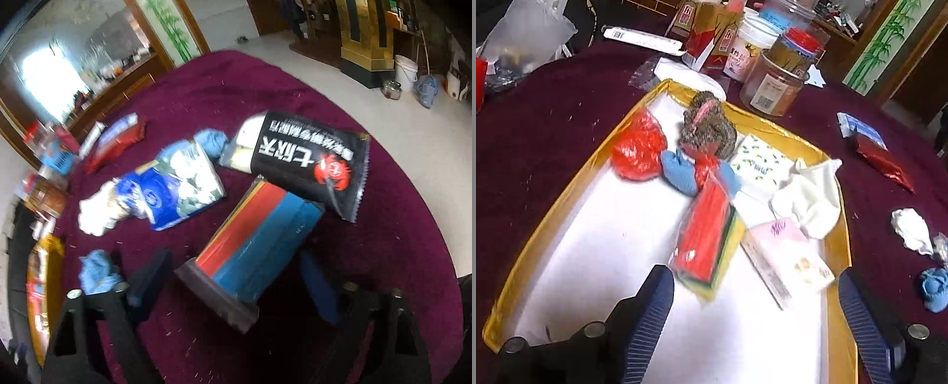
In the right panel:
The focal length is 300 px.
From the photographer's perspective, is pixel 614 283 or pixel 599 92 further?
pixel 599 92

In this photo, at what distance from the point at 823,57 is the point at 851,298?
134.5 centimetres

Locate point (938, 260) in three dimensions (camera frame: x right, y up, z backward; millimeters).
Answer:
(348, -110, -360)

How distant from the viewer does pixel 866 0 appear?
105.5cm

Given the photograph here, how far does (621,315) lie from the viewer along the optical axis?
0.09m

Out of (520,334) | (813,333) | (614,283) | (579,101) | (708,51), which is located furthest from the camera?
(708,51)

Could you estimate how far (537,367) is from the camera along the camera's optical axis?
2.54 inches

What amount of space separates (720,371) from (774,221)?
0.14m

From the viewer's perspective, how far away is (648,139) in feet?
0.85

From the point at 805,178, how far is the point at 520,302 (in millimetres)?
287

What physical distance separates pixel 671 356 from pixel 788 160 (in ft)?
0.81

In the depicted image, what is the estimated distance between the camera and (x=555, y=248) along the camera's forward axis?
0.641 feet

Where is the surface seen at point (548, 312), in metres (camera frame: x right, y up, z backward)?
(-0.110, -0.077, -0.165)

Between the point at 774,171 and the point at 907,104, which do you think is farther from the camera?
the point at 907,104

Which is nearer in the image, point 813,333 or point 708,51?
point 813,333

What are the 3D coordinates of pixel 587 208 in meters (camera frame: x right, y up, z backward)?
(-0.101, -0.013, -0.227)

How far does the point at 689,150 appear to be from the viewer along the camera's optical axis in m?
0.26

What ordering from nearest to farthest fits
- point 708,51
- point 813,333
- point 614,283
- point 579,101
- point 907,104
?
point 614,283
point 813,333
point 579,101
point 708,51
point 907,104

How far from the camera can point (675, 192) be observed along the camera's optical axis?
0.27 meters

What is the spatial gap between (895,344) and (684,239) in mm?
166

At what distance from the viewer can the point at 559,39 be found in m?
0.74

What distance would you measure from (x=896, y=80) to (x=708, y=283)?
1.43m

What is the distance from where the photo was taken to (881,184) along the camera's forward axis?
456 mm
